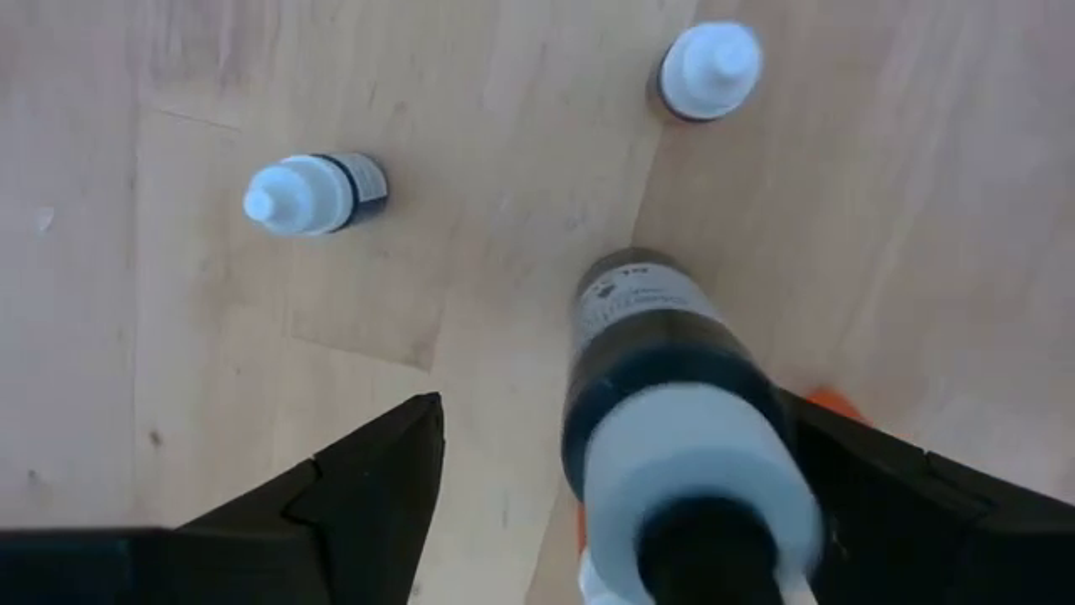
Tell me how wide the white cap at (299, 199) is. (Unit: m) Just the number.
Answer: 0.022
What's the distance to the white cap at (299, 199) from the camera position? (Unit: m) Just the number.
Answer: 0.110
